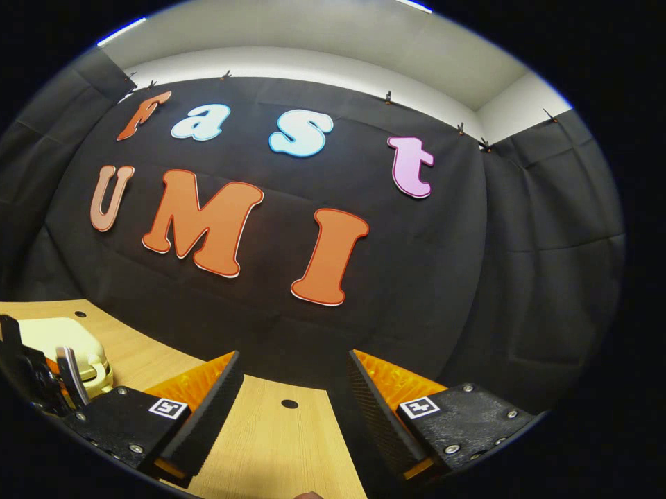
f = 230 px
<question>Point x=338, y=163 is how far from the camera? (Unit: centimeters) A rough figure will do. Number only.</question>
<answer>66</answer>
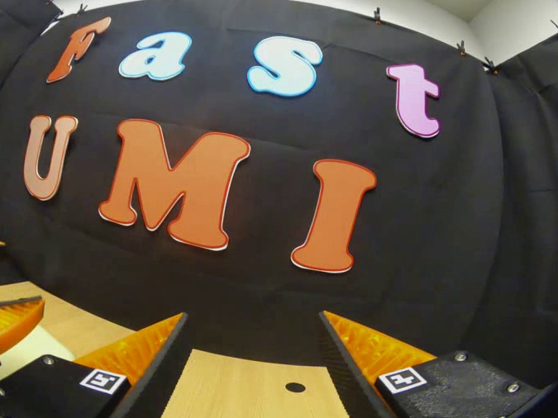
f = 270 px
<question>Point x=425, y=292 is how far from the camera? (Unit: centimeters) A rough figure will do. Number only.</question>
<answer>65</answer>
